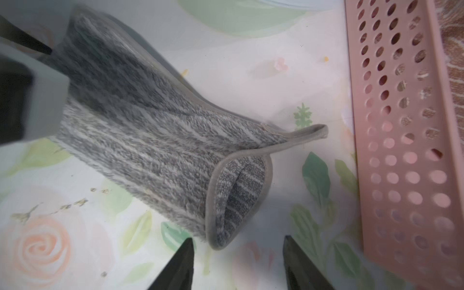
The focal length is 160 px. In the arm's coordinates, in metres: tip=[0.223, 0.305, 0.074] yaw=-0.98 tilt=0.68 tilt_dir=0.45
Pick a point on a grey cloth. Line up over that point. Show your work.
Grey cloth: at (186, 154)
Spot straight below the gripper: (227, 222)
Error right in the picture ≈ -0.040 m
Error up in the picture ≈ 0.056 m
Picture right, in the arm's axes = (cos(yaw), sin(yaw)) = (cos(-0.98), sin(-0.98)) = (0.557, -0.830)
Picture up, in the arm's axes = (-sin(yaw), cos(yaw)) = (0.830, 0.557)
Move = error right * picture right + error up * picture up = -0.040 * (0.557, -0.830) + 0.056 * (0.830, 0.557) = (0.024, 0.064) m
Target = tip + move = (0.223, 0.305) + (0.024, 0.064) = (0.247, 0.369) m
Distance to move = sqrt(0.024^2 + 0.064^2) = 0.068 m
Already lined up (within 0.02 m)? 0.068 >= 0.02, so no
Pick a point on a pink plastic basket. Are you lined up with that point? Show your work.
Pink plastic basket: at (409, 157)
Spot straight below the gripper: (227, 222)
Error right in the picture ≈ 0.150 m
Error up in the picture ≈ 0.053 m
Picture right, in the arm's axes = (cos(yaw), sin(yaw)) = (cos(-0.98), sin(-0.98)) = (0.557, -0.830)
Picture up, in the arm's axes = (-sin(yaw), cos(yaw)) = (0.830, 0.557)
Move = error right * picture right + error up * picture up = 0.150 * (0.557, -0.830) + 0.053 * (0.830, 0.557) = (0.128, -0.095) m
Target = tip + move = (0.223, 0.305) + (0.128, -0.095) = (0.351, 0.210) m
Distance to move = sqrt(0.128^2 + (-0.095)^2) = 0.159 m
Lined up (within 0.02 m)? 0.159 >= 0.02, so no
